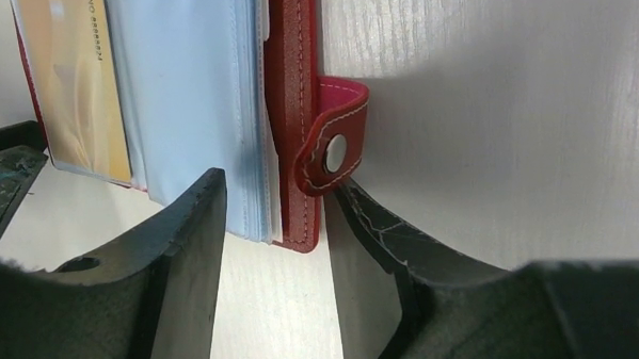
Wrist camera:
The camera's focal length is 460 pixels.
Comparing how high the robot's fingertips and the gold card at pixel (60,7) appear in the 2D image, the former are lower.
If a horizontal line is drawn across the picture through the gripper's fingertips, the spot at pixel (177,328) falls below it.
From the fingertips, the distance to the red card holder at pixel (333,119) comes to 3.5cm.
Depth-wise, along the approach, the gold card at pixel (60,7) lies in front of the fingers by 7.2cm.
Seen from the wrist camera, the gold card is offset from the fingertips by 8.7cm to the left.
